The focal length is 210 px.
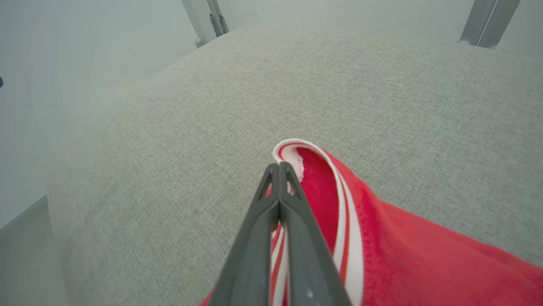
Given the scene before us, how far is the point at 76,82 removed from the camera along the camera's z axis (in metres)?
0.56

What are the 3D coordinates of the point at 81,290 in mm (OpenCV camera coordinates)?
(-161, 117, 169)

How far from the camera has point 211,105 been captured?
0.828 ft

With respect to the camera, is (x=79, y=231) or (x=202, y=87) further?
(x=202, y=87)

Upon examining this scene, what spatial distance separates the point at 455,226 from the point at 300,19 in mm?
789

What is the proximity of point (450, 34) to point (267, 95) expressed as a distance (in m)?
0.52

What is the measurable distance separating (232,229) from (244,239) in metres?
0.09

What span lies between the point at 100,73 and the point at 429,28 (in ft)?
2.93

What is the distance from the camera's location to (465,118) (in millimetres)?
158

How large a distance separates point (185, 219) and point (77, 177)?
196 millimetres

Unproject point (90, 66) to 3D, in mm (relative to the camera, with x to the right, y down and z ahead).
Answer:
(-509, -243, 575)

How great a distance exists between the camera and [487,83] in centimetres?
17.9

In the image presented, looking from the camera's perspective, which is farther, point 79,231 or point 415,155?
point 79,231

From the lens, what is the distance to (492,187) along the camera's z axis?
0.12m

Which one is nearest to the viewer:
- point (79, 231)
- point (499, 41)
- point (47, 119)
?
point (79, 231)

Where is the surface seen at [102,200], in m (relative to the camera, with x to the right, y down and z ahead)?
(-0.175, 0.050, 0.213)

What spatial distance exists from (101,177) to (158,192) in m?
0.10

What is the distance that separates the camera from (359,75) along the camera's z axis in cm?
22.1

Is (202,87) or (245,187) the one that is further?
(202,87)

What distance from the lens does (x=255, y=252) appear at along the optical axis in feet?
0.20

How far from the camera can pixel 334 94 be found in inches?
8.22

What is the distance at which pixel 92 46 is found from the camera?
565mm

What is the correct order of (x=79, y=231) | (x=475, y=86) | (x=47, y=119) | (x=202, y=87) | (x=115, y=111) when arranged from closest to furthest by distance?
(x=475, y=86) → (x=79, y=231) → (x=202, y=87) → (x=115, y=111) → (x=47, y=119)
